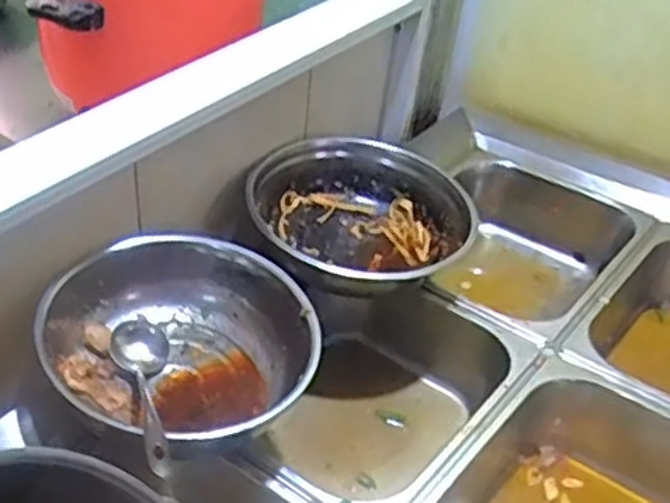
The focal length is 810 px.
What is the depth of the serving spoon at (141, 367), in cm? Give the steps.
Edge pixels: (149, 323), (151, 472)
Real size across the view ≈ 13.5 cm
Size in the image = √((151 − 149)² + (472 − 323)²) = 149 px
Depth = focal length × real size ÷ size in the image = 810 × 13.5 ÷ 149 = 73.4 cm
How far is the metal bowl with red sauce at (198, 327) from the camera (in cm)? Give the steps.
Edge pixels: (33, 341), (321, 341)
Real size across the view ≈ 27.3 cm
Size in the image = 321 − 33 = 288 px
Depth = focal length × real size ÷ size in the image = 810 × 27.3 ÷ 288 = 76.8 cm
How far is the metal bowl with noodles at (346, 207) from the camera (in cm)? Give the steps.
Edge pixels: (246, 213), (476, 213)
Real size across the view ≈ 26.8 cm
Size in the image = 476 − 246 = 230 px
Depth = focal length × real size ÷ size in the image = 810 × 26.8 ÷ 230 = 94.4 cm
